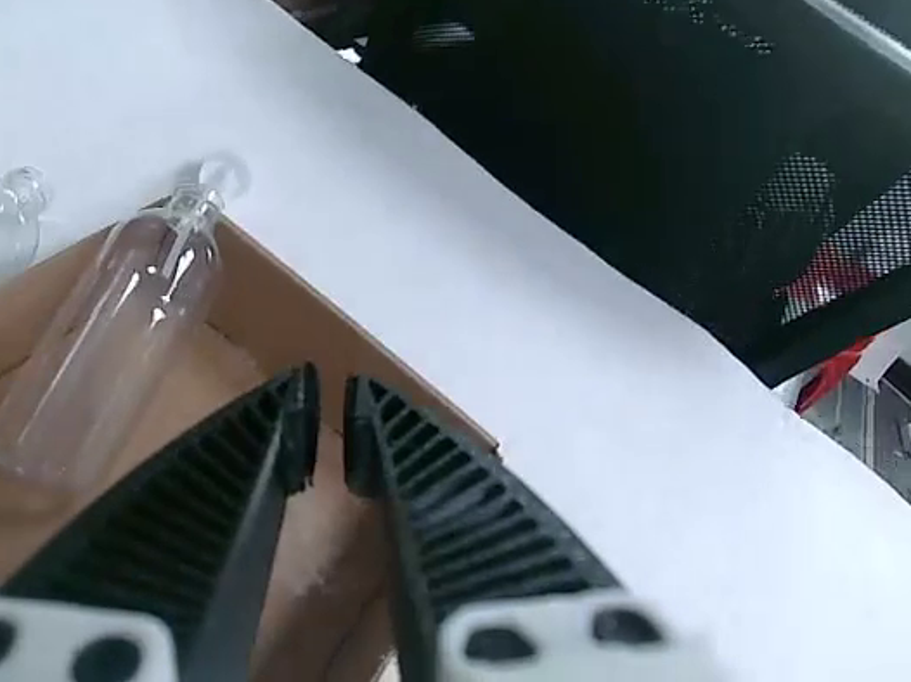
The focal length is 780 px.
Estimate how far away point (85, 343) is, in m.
0.30
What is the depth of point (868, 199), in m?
0.50
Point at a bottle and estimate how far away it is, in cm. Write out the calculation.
Location: (66, 418)
Endpoints: (67, 301), (168, 365)
Span in pixels = √((168 - 67)² + (365 - 301)²) = 120 px
Real span ≈ 4.5 cm
Depth = focal length · real span / span in pixels = 780 · 4.5 / 120 = 29.2 cm
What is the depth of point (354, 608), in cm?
27.9
